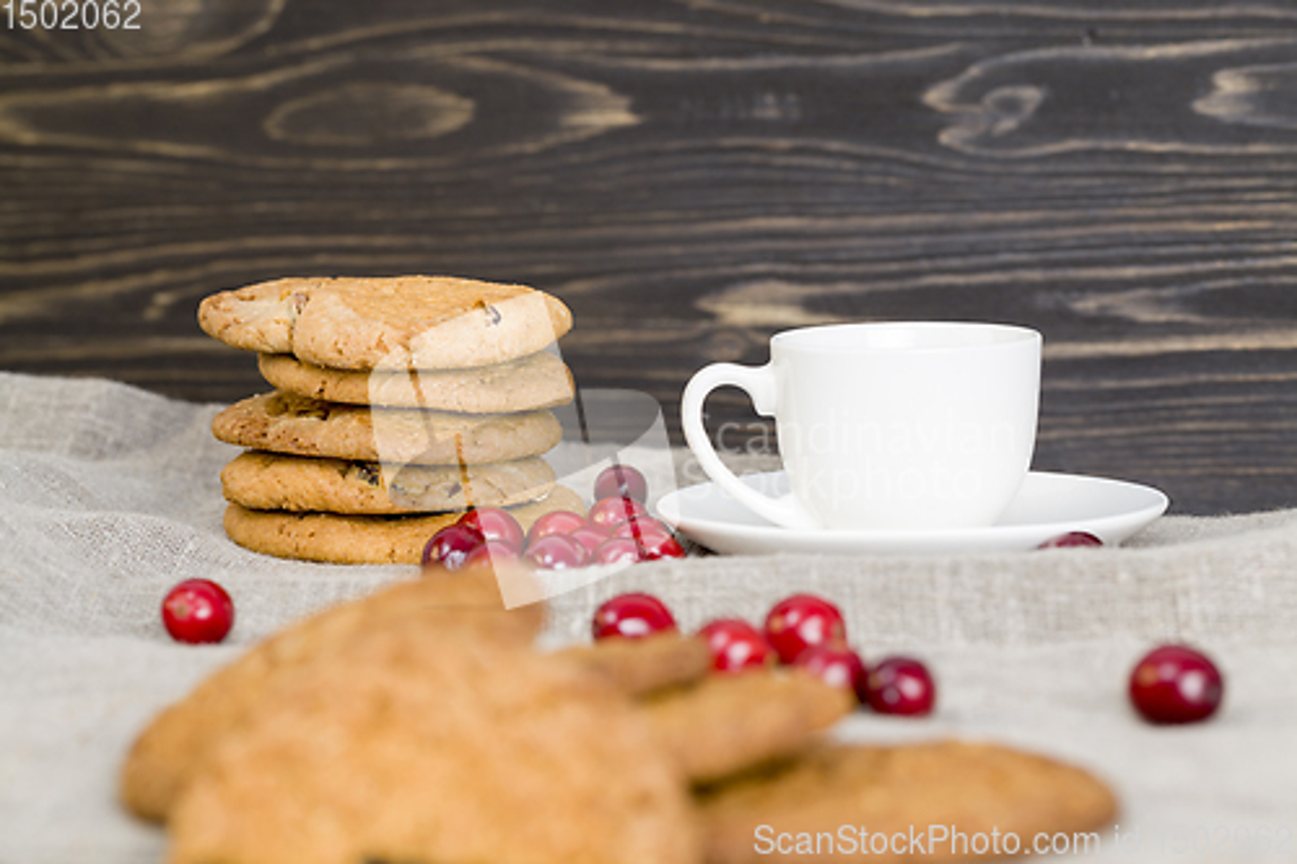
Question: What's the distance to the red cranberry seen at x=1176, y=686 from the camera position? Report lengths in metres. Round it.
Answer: 0.32

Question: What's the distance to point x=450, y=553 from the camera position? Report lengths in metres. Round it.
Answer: 0.41

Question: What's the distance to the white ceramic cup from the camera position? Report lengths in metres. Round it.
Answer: 0.42

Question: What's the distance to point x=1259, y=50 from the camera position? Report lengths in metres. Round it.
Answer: 0.58

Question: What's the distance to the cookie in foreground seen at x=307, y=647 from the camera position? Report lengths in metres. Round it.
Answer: 0.31

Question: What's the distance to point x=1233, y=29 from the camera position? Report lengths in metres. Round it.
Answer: 0.58

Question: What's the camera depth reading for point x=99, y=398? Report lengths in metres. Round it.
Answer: 0.58

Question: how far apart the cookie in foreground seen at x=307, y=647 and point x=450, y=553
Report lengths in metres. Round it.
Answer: 0.11

